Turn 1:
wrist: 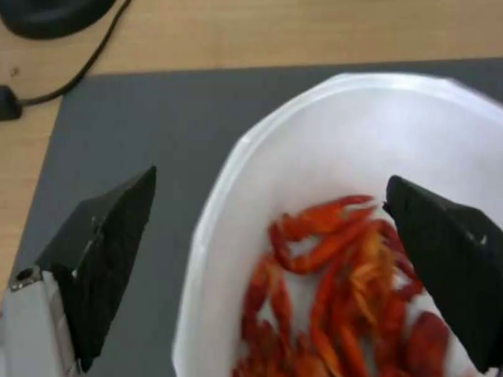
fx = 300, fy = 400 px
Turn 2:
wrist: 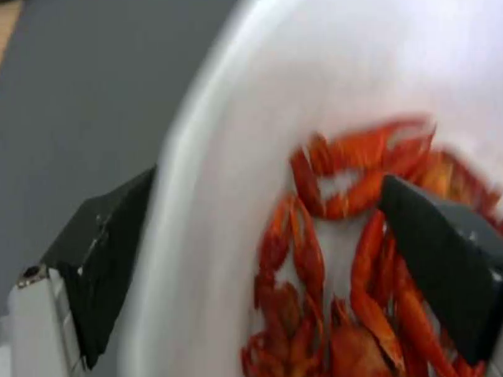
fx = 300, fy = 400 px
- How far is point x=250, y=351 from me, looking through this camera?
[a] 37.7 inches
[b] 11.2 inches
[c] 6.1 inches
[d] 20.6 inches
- c
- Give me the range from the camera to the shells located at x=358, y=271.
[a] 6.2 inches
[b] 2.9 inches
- a
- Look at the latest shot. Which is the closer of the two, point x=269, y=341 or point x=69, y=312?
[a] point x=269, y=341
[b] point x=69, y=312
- b
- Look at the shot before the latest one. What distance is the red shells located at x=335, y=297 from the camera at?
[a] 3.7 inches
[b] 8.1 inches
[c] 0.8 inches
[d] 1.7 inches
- b
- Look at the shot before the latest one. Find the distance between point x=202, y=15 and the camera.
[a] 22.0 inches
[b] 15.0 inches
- b
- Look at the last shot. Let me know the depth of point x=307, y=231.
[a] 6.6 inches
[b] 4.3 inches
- a
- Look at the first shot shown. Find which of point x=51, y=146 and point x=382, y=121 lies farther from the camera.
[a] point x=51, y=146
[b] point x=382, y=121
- a
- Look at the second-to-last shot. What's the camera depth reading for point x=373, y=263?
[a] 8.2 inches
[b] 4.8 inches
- a
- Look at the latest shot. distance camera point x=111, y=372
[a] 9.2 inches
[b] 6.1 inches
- b
